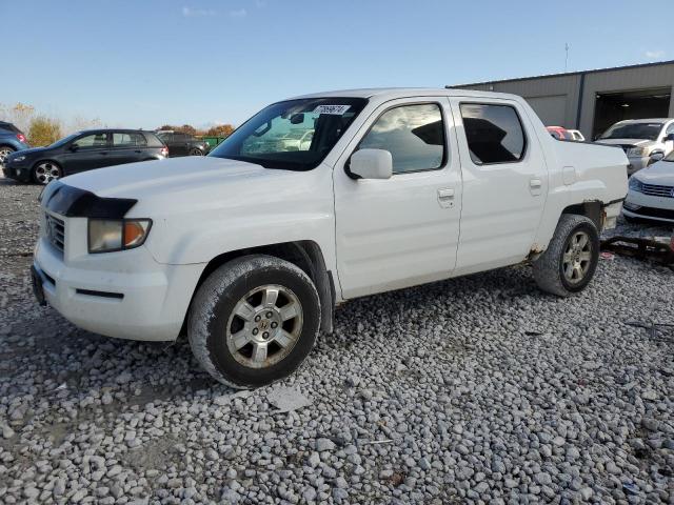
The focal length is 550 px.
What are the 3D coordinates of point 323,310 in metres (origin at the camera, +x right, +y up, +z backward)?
(-0.09, -0.38, -3.54)

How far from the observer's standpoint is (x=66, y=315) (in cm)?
304

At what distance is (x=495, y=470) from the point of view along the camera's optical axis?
2.60 m

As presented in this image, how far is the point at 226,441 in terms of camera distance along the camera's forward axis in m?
2.81

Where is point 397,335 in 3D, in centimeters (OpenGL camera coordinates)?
(47, -64, -421)

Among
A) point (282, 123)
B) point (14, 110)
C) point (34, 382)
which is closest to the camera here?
point (34, 382)

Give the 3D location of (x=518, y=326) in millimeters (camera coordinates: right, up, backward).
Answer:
(1469, -600, -4434)

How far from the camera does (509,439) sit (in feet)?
9.34

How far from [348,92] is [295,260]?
4.53 ft

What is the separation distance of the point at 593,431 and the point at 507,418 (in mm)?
440

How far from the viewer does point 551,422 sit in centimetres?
299

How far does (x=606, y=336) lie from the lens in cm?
423

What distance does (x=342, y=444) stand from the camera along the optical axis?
2.80m

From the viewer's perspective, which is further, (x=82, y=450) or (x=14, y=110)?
(x=14, y=110)

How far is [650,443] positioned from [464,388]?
39.5 inches

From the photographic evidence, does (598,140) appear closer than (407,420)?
No

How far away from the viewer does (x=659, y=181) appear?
788 centimetres

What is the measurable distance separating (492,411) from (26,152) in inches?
550

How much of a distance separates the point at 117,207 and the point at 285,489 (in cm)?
167

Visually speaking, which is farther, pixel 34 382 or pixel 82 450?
pixel 34 382

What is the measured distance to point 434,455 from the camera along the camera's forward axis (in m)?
2.72

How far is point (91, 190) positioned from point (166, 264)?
65cm

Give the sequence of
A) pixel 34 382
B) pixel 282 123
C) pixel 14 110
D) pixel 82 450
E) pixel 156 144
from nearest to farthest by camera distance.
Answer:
1. pixel 82 450
2. pixel 34 382
3. pixel 282 123
4. pixel 156 144
5. pixel 14 110
